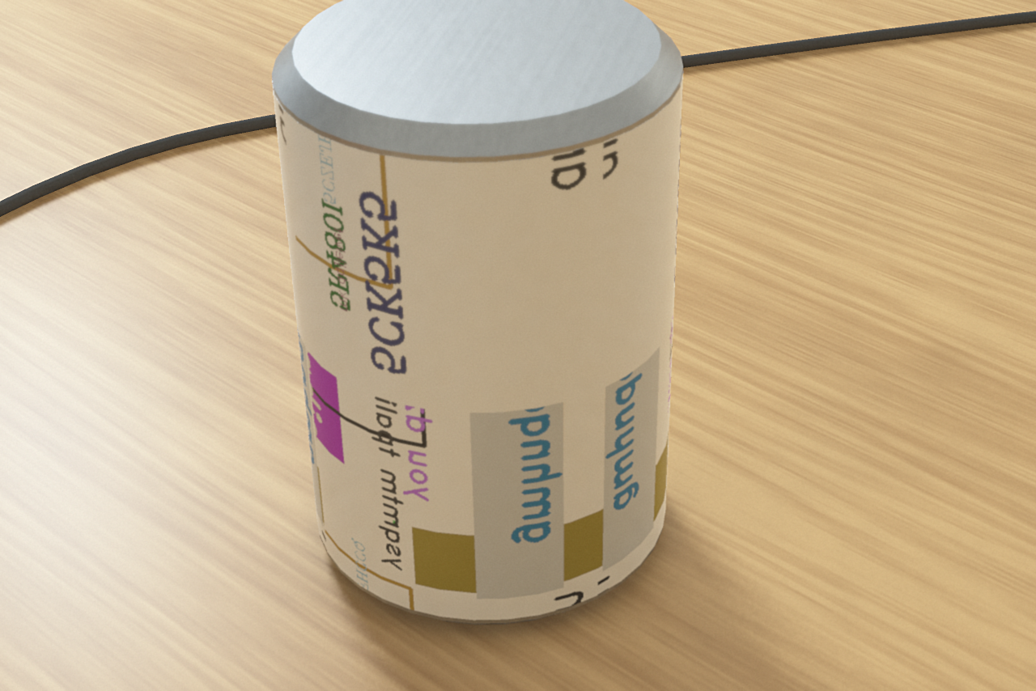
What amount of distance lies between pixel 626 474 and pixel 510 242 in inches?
2.48

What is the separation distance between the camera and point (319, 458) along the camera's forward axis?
34.0 cm

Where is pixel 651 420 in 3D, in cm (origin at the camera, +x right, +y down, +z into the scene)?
(2.6, 1.4, 33.3)

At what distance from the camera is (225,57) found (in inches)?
22.59

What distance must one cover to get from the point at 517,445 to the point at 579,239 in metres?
0.043

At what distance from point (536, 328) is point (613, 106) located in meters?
0.041

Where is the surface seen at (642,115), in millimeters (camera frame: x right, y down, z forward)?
(21, -39, 292)

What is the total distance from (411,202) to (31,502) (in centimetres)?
13.9

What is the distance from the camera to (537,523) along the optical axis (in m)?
0.325

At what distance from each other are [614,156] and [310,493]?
0.412 ft

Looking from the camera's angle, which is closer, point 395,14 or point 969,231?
point 395,14

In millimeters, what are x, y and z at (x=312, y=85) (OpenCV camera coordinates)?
(-35, -45, 295)

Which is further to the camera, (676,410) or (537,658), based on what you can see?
(676,410)

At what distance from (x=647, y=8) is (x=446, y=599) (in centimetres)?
32.2

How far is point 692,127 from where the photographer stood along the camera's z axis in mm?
525

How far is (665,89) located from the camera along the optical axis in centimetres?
29.9

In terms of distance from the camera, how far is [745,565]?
356 mm

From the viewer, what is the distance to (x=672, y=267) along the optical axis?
12.76 inches

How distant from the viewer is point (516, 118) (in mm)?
283

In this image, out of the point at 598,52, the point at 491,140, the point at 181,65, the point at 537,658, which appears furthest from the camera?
the point at 181,65

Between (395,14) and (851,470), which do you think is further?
(851,470)

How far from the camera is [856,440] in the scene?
0.391 m

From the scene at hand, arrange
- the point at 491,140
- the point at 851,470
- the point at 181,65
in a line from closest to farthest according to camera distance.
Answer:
the point at 491,140, the point at 851,470, the point at 181,65
